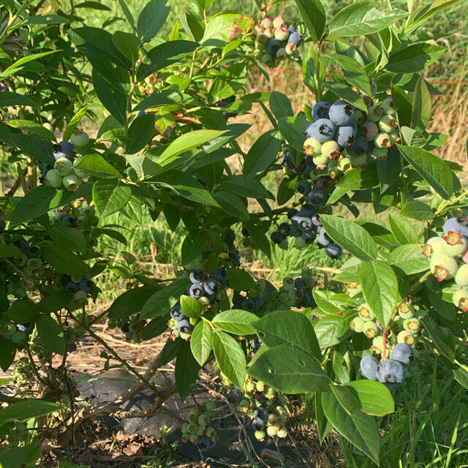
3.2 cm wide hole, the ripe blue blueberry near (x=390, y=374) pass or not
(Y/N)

Y.

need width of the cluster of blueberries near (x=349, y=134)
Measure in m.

0.057 m.

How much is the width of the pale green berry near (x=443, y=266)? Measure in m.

0.013 m.

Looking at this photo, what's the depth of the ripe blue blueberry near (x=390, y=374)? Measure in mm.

398 mm.

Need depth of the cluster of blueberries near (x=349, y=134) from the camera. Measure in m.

0.424 m.

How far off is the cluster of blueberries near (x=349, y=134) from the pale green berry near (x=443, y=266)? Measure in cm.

9.7 cm.

